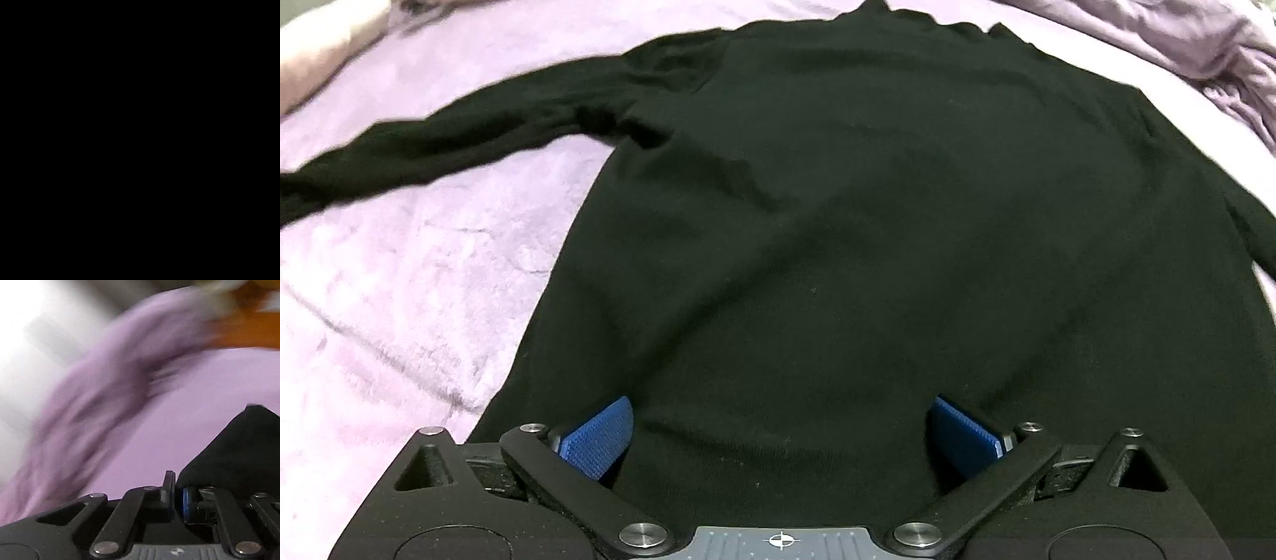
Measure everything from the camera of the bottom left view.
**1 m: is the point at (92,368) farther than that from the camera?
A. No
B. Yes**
A. No

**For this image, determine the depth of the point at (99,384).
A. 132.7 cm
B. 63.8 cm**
B. 63.8 cm

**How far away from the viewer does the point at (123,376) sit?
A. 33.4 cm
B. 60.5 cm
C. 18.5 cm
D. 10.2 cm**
B. 60.5 cm

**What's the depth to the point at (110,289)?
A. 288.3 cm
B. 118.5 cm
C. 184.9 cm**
A. 288.3 cm

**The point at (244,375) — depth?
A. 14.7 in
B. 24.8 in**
A. 14.7 in

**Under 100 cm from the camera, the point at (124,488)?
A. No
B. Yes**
B. Yes

